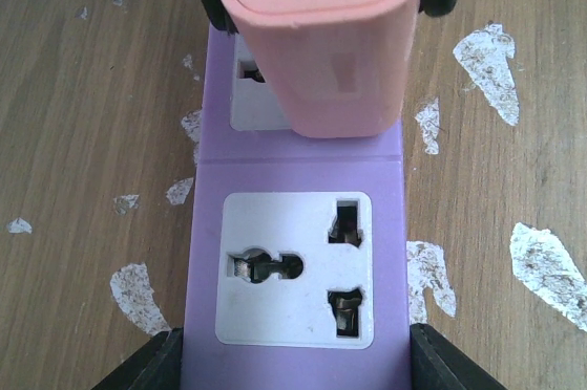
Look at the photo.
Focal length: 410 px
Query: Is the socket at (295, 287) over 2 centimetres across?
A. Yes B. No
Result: A
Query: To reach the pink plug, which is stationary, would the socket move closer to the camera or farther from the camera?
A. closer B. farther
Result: A
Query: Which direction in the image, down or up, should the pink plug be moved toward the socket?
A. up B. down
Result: B
